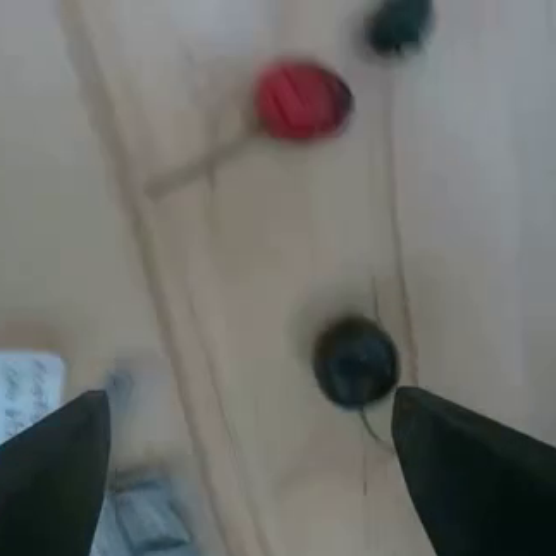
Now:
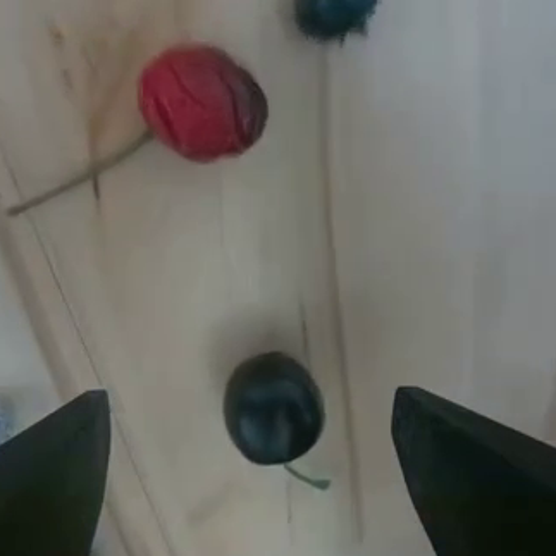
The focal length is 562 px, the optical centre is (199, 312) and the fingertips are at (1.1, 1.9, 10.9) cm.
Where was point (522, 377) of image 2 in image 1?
out of view
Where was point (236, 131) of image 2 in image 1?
[331, 116]
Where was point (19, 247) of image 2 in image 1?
[147, 225]
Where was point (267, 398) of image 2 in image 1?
[354, 348]
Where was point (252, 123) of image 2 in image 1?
[341, 111]
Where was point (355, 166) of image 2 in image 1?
[415, 157]
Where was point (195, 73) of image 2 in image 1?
[303, 74]
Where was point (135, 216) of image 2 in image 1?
[240, 200]
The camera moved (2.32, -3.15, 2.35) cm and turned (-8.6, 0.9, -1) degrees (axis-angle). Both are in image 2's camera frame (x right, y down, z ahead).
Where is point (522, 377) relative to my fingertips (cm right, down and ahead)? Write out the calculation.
In image 1: out of view, so can't triangulate
Depth: about 15.5 cm
Right of the camera = (x - centre x) * depth / focal length = (522 - 199) * 15.5 / 562 = 8.9 cm
Down from the camera = (y - centre y) * depth / focal length = (377 - 312) * 15.5 / 562 = 1.8 cm
Offset = (right, down, depth) - fingertips = (8.9, 1.8, 15.5) - (1.1, 1.9, 10.9) = (7.8, -0.1, 4.6) cm
Is that point where the fingertips would close? no
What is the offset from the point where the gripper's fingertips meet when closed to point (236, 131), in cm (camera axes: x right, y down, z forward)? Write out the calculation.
In image 1: (331, 116)
Lens distortion: small
With the camera's turn undone = (331, 116) rotated by (8.6, -0.9, 1) degrees = (335, 19)
Disparity in y = 19 - 131 = -112 px
Pixels from centre = 19 - 312 = -293 px
Depth = (focal length * move down - pixels from centre * move ahead) / disparity = (562 * (-3.15) - (-293) * 2.35) / (-112) = (-1770.3 - (-688.55)) / (-112) = -1081.75 / (-112) = 9.7 cm
Right of the camera = (x - centre x) * depth / focal length = (236 - 199) * 9.7 / 562 = 0.6 cm
Down from the camera = (y - centre y) * depth / focal length = (131 - 312) * 9.7 / 562 = -3.1 cm
Offset = (right, down, depth) - fingertips = (0.6, -3.1, 9.7) - (1.1, 1.9, 10.9) = (-0.5, -5.0, -1.2) cm
Is that point where the fingertips would close? no
